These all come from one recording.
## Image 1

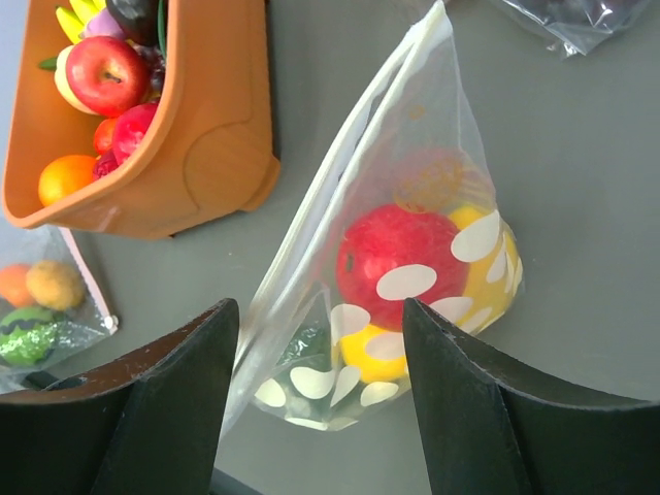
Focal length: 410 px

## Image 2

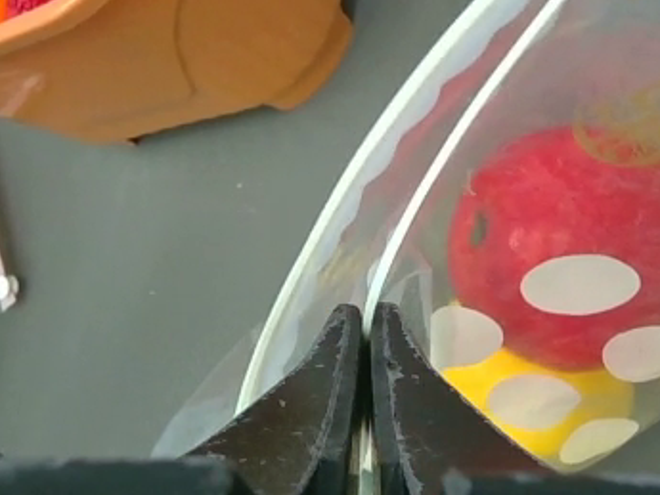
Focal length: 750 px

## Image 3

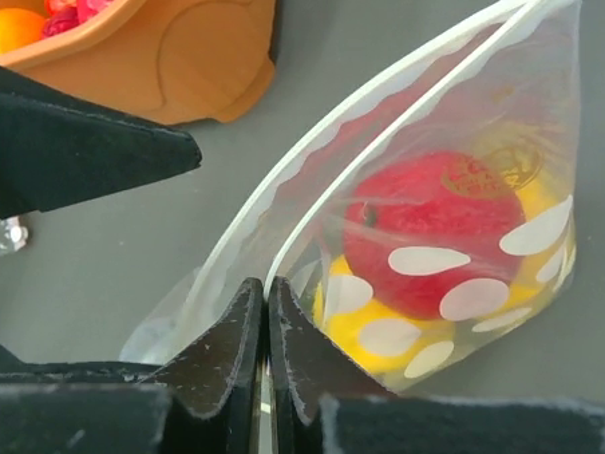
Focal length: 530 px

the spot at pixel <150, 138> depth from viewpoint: 158 mm.
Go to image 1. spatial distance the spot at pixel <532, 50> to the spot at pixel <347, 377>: 309 mm.
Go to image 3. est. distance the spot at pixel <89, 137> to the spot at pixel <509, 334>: 264 mm.
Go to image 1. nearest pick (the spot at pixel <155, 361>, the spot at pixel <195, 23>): The spot at pixel <155, 361>.
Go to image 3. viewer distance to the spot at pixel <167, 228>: 462 mm.
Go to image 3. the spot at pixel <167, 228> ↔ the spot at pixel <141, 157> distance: 307 mm.
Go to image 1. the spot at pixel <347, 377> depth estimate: 225 mm.
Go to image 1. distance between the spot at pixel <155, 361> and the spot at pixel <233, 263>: 385 mm.
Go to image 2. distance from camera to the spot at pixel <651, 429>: 306 mm.
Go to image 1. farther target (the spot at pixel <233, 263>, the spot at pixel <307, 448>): The spot at pixel <233, 263>.
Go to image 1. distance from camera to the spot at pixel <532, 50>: 337 mm.
